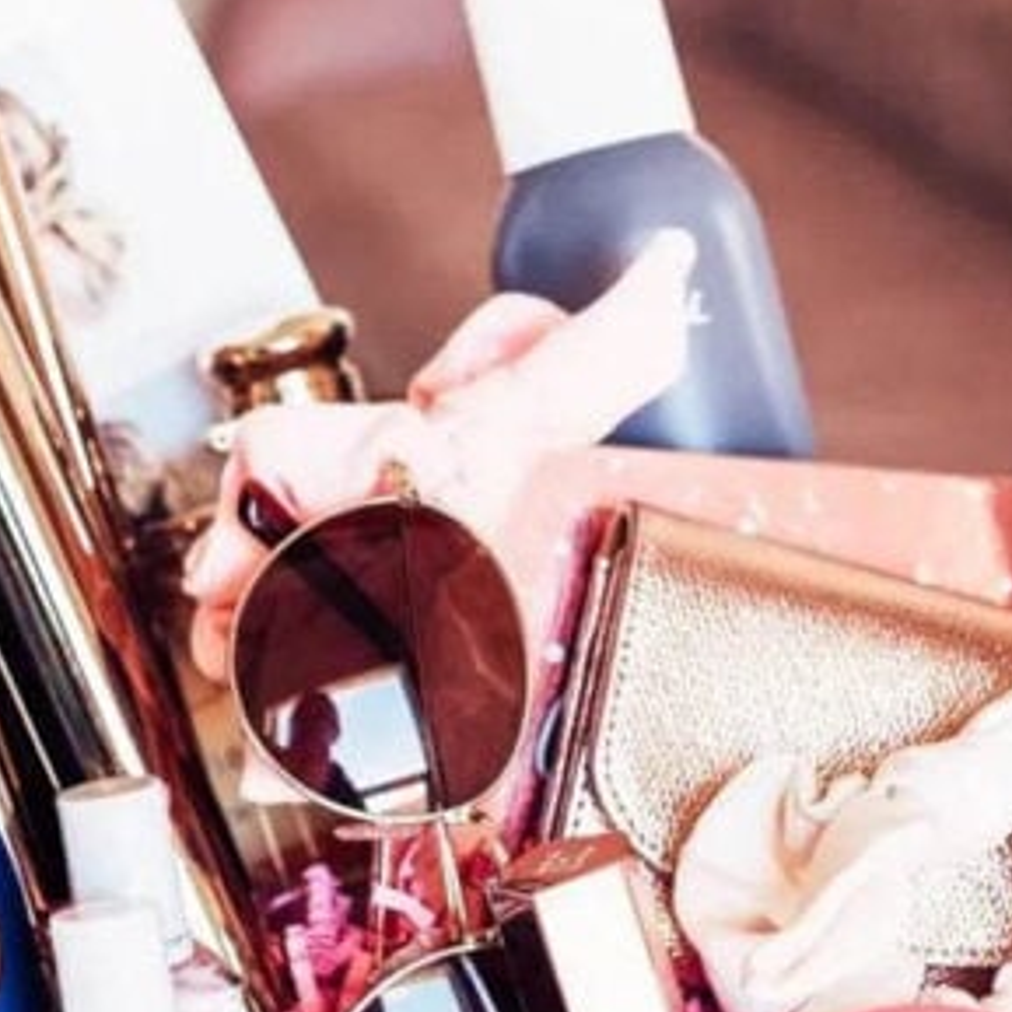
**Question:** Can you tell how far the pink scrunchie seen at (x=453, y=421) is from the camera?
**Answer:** around 30.7 inches

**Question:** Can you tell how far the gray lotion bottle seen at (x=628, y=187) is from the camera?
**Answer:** around 31.2 inches

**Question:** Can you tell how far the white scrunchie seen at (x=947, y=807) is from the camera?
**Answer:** around 29.6 inches

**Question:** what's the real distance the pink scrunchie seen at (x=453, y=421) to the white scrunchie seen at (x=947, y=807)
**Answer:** around 4.7 inches

